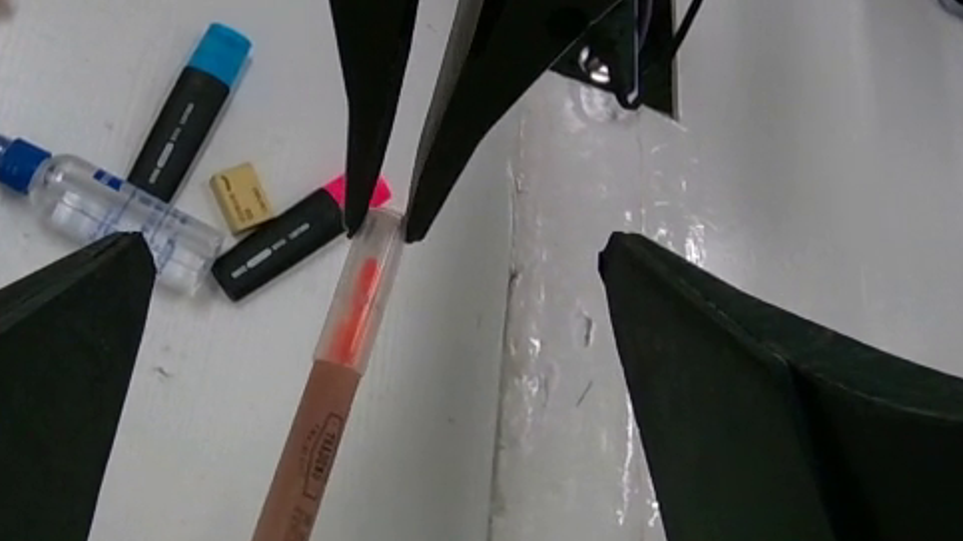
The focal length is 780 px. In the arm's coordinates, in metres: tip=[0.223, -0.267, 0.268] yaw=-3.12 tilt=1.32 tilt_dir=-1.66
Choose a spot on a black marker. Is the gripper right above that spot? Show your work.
Black marker: at (186, 120)
Spot straight below the gripper: (186, 399)
Error right in the picture ≈ -0.016 m
Error up in the picture ≈ 0.135 m
Picture right, in the arm's axes = (cos(yaw), sin(yaw)) = (cos(-3.12), sin(-3.12)) = (-1.000, -0.022)
Picture up, in the arm's axes = (-sin(yaw), cos(yaw)) = (0.022, -1.000)
Move = error right × picture right + error up × picture up = -0.016 × (-1.000, -0.022) + 0.135 × (0.022, -1.000) = (0.019, -0.135) m
New position = tip + move = (0.223, -0.267) + (0.019, -0.135) = (0.242, -0.402) m
Distance to move = √(0.019² + (-0.135)²) = 0.136 m
Lined up (within 0.02 m)? 0.136 ≥ 0.02, so no
